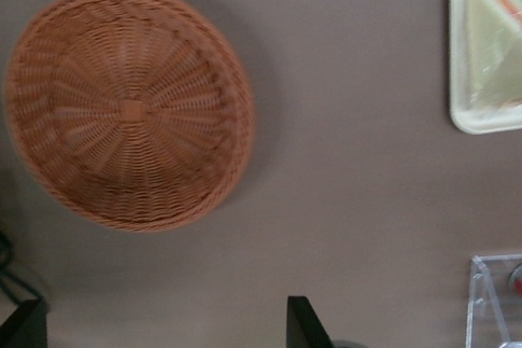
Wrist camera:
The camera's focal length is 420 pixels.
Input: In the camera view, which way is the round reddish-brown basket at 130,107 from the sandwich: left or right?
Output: left
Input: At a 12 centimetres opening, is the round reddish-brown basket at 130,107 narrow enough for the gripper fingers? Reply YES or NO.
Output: NO
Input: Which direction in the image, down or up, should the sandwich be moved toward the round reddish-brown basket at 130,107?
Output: down
